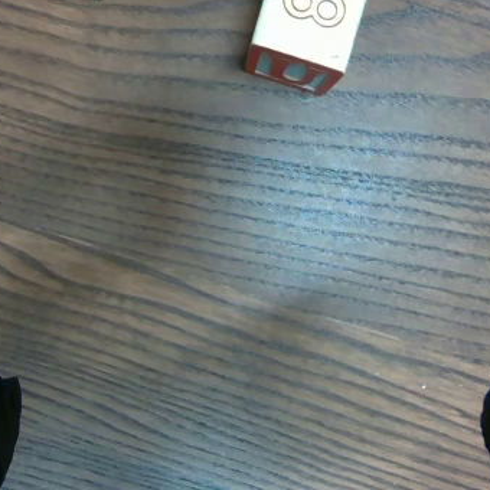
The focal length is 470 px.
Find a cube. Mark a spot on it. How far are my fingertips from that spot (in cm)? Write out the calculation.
Where the fingertips would meet: at (229, 398), depth ≈ 9.5 cm
Cube: at (313, 5), depth ≈ 14.2 cm
Forward = object depth − fingertip depth = 14.2 − 9.5 = 4.7 cm
Right of the fingertips ≈ 2.5 cm
Down from the fingertips ≈ -10.3 cm
Straight-line distance = √(forward² + right² + down²) = √(4.7² + 2.5² + (-10.3)²) = 11.6 cm
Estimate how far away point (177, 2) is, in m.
0.169
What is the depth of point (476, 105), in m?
0.176
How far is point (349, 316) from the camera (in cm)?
17.5
